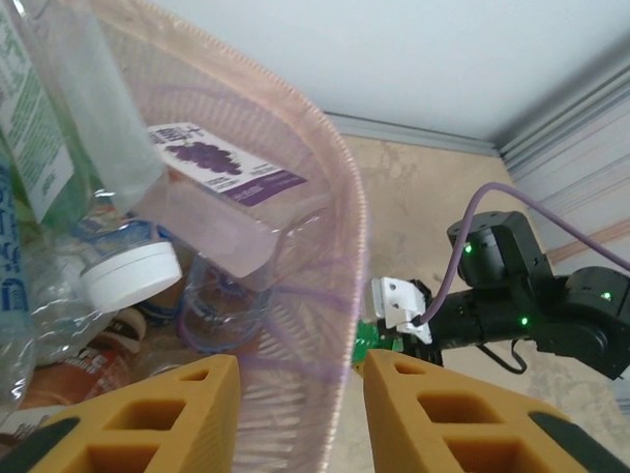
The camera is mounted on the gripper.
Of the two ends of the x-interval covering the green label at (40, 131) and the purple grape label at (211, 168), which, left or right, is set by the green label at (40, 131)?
left

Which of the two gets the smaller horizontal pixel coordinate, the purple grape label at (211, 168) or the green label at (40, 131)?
the green label

